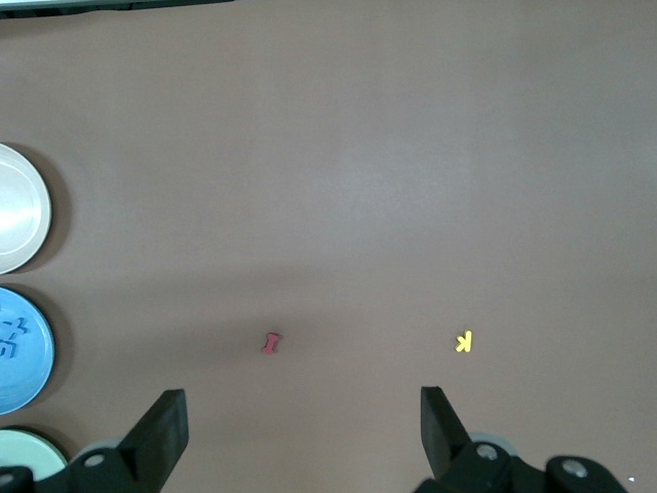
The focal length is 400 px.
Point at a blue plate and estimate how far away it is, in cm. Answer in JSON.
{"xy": [26, 336], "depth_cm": 60.6}
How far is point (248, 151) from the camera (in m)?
0.600
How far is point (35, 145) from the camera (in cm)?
59.5
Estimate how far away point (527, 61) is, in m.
0.596
